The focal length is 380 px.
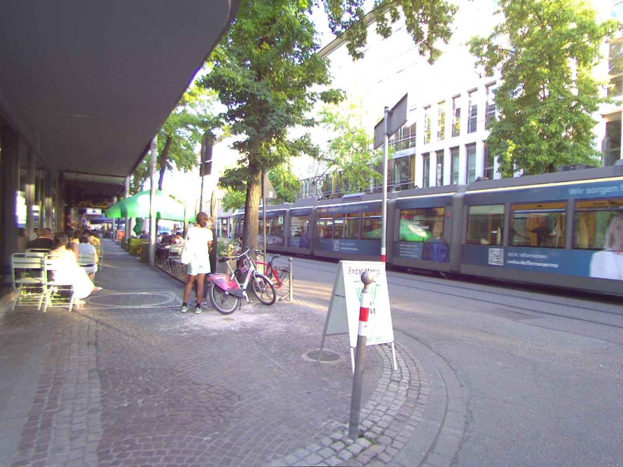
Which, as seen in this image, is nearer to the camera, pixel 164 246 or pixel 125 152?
pixel 125 152

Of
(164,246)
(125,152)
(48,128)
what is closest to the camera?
(48,128)

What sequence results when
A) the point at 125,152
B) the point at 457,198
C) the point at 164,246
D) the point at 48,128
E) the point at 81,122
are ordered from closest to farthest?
1. the point at 81,122
2. the point at 48,128
3. the point at 125,152
4. the point at 457,198
5. the point at 164,246

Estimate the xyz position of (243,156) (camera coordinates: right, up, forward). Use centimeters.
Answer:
(-151, 166, 860)

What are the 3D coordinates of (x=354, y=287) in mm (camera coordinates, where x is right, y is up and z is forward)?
(465, -567, 4138)

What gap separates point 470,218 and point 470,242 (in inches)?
30.9

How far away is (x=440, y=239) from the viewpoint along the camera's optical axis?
44.9 ft

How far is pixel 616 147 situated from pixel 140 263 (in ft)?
71.5

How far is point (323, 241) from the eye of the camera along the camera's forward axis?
2063 centimetres

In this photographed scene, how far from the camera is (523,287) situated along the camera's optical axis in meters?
11.0

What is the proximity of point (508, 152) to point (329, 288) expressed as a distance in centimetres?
1534

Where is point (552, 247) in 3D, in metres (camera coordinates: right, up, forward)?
(6.56, -0.36, 10.27)

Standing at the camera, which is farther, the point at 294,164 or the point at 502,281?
the point at 294,164

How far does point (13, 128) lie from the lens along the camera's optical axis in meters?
6.97

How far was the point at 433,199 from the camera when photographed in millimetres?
14046

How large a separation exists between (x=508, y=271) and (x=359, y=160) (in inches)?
787

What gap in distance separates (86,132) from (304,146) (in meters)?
5.42

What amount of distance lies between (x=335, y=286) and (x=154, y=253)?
13709 mm

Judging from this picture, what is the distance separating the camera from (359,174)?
2891 centimetres

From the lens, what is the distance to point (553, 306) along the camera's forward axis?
8261 millimetres

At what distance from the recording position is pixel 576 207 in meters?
9.81

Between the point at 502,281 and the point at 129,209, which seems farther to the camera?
the point at 129,209

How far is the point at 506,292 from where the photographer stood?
33.0ft
